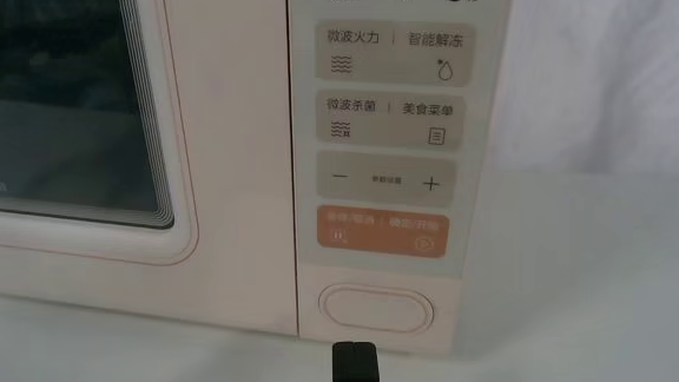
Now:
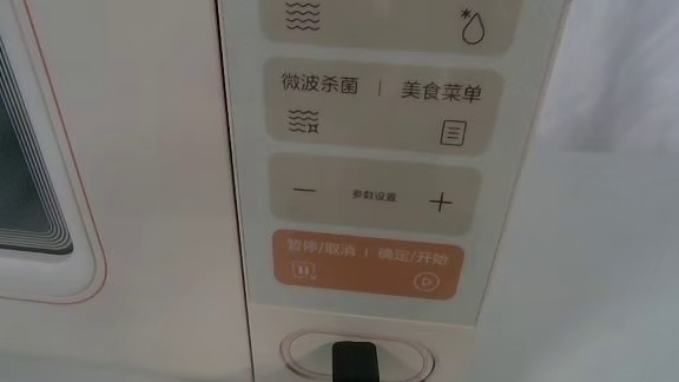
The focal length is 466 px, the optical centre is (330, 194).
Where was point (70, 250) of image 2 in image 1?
[171, 225]
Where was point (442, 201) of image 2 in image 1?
[432, 182]
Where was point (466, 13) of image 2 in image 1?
[440, 61]
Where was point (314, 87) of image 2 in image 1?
[347, 107]
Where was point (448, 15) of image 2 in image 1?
[429, 63]
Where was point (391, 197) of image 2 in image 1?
[398, 180]
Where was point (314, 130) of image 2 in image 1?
[347, 135]
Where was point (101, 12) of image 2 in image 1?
[217, 62]
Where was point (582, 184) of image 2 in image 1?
[576, 199]
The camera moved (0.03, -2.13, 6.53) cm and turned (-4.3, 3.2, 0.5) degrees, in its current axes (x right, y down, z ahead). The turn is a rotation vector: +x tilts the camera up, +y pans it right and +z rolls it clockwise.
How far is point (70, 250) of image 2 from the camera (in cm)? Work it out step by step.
Match in image 1: (171, 225)
Lens distortion: small
With the camera's turn undone = (171, 225) rotated by (4.3, -3.2, -0.5) degrees = (142, 192)
Disparity in x = 142 - 70 = 72 px
Pixels from centre = 142 - 330 = -188 px
Depth = (focal length · move right - pixels from centre · move ahead) / disparity = (466 · 0.03 - (-188) · 6.53) / 72 = (13.98 - (-1227.64)) / 72 = 1241.62 / 72 = 17.2 cm
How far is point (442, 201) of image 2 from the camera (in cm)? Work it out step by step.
Match in image 1: (432, 182)
Lens distortion: small
With the camera's turn undone = (432, 182) rotated by (4.3, -3.2, -0.5) degrees = (405, 146)
Disparity in y = 146 - 201 = -55 px
Pixels from centre = 146 - 194 = -48 px
Depth = (focal length · move down - pixels from centre · move ahead) / disparity = (466 · (-2.13) - (-48) · 6.53) / (-55) = (-992.58 - (-313.44)) / (-55) = -679.14 / (-55) = 12.3 cm
